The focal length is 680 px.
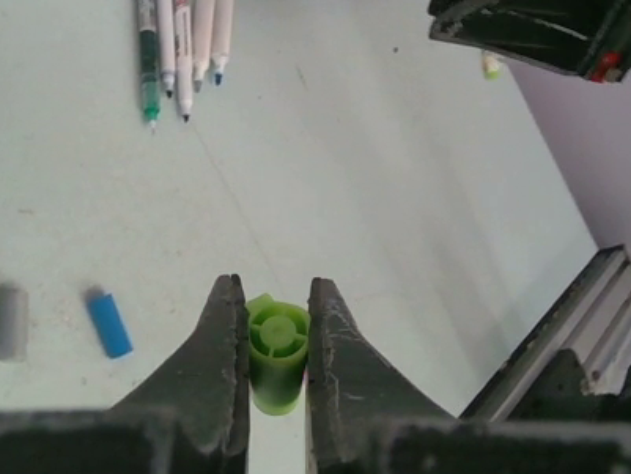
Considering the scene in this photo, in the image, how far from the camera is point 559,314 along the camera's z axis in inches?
24.87

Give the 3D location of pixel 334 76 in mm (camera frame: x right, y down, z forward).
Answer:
(14, -122, 509)

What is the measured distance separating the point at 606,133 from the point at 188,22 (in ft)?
1.67

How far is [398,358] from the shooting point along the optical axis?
46.9 centimetres

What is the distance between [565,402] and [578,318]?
0.421 ft

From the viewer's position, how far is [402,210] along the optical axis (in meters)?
0.52

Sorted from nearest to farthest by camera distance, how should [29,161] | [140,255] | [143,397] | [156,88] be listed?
1. [143,397]
2. [29,161]
3. [140,255]
4. [156,88]

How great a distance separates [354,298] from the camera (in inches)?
17.90

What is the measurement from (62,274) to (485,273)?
364 millimetres

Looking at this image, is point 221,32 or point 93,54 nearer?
point 93,54

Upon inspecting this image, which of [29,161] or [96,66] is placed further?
[96,66]

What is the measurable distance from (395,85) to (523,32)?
0.22 meters

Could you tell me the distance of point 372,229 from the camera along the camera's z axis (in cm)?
48.9

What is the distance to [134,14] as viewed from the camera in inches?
15.53

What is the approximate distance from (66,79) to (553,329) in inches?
18.18

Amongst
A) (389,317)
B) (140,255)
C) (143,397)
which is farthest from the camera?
(389,317)

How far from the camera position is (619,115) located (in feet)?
2.36

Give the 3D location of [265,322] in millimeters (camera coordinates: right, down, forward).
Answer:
(-9, 16, 125)

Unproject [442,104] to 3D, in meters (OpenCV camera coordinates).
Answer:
(0.113, -0.118, 0.604)

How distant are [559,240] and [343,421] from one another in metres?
0.65

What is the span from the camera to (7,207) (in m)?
0.31

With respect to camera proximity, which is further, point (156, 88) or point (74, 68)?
point (156, 88)

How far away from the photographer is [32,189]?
323 mm
